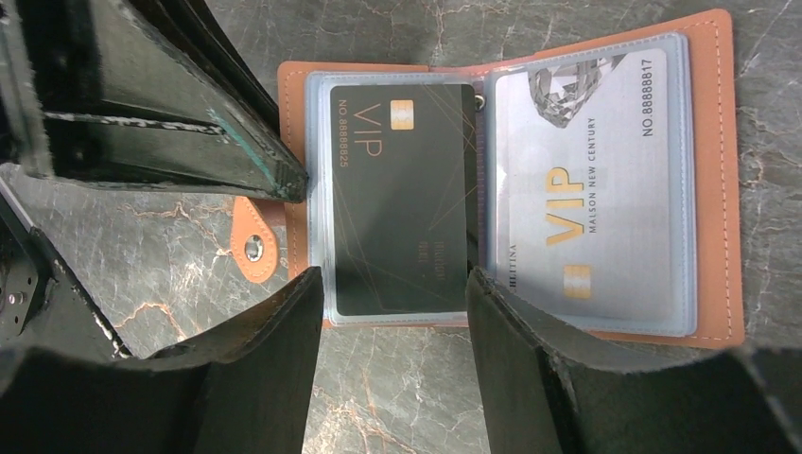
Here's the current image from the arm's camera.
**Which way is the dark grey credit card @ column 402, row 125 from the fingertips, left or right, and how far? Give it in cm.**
right by 0.3 cm

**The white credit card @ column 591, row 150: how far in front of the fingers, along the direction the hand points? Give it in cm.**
2.5 cm

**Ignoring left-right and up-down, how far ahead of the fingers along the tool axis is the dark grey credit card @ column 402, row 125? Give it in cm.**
4.2 cm

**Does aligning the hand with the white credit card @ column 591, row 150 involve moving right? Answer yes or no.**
yes

